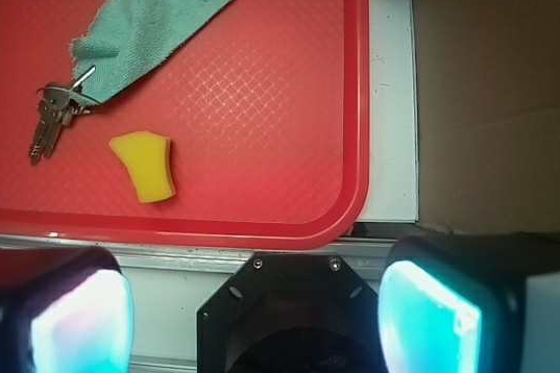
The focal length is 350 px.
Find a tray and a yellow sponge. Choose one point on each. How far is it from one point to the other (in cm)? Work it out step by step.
Tray: pixel (350, 97), depth ≈ 28.6 cm
Yellow sponge: pixel (145, 164), depth ≈ 25.8 cm
Gap across the image ≈ 17.2 cm
Depth gap = 28.6 - 25.8 = 2.8 cm
Straight-line distance = √(gap across the image² + depth gap²) = √(17.2² + 2.8²) = 17.4 cm
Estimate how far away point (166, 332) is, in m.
0.285
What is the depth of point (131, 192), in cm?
28.9
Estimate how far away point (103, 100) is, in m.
0.278
